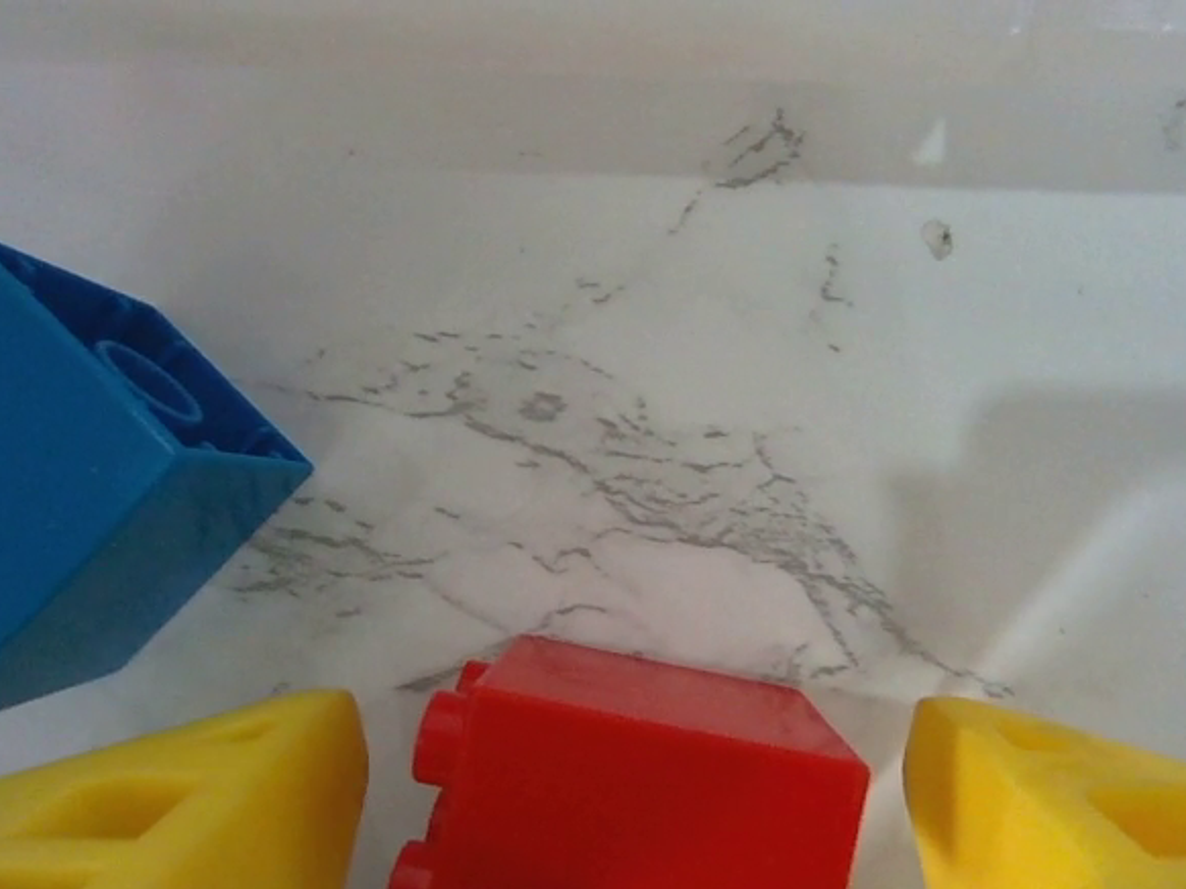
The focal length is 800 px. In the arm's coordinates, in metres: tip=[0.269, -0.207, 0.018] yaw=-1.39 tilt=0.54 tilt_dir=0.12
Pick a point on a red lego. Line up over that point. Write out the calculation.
Red lego: pixel (630, 814)
Going straight down, the gripper lands at: (635, 734)
Gap right in the image ≈ -0.001 m
Gap up in the image ≈ -0.003 m
Image right, in the arm's axes = (cos(yaw), sin(yaw)) = (cos(-1.39), sin(-1.39)) = (0.180, -0.984)
Image up, in the arm's axes = (-sin(yaw), cos(yaw)) = (0.984, 0.180)
Move = gap right · image right + gap up · image up = -0.001 · (0.180, -0.984) + (-0.003) · (0.984, 0.180) = (-0.003, 0.000) m
New position = tip + move = (0.269, -0.207) + (-0.003, 0.000) = (0.266, -0.207) m
Length of the move = √((-0.003)² + 0.000²) = 0.003 m
Lined up already (within 0.02 m)? 0.003 < 0.02, so yes
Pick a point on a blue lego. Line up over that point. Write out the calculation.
Blue lego: pixel (80, 488)
Going straight down, the gripper lands at: (635, 734)
Gap right in the image ≈ -0.053 m
Gap up in the image ≈ 0.028 m
Image right, in the arm's axes = (cos(yaw), sin(yaw)) = (cos(-1.39), sin(-1.39)) = (0.180, -0.984)
Image up, in the arm's axes = (-sin(yaw), cos(yaw)) = (0.984, 0.180)
Move = gap right · image right + gap up · image up = -0.053 · (0.180, -0.984) + 0.028 · (0.984, 0.180) = (0.018, 0.057) m
New position = tip + move = (0.269, -0.207) + (0.018, 0.057) = (0.287, -0.150) m
Length of the move = √(0.018² + 0.057²) = 0.060 m
Lined up already (within 0.02 m)? 0.060 ≥ 0.02, so no
